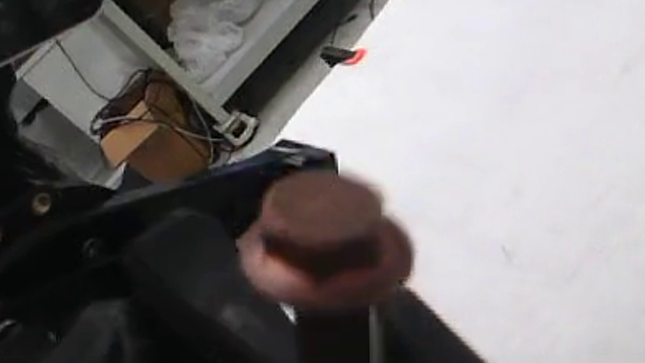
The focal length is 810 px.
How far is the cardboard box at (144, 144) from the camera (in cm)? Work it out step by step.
Actual size ≈ 26.7 cm
Edges: (114, 164), (185, 120)
Size in the image = √((185 − 114)² + (164 − 120)²) = 84 px
Distance = focal length × actual size ÷ size in the image = 810 × 26.7 ÷ 84 = 257.5 cm
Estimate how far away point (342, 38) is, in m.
2.626
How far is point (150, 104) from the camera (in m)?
2.646
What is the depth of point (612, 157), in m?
0.481
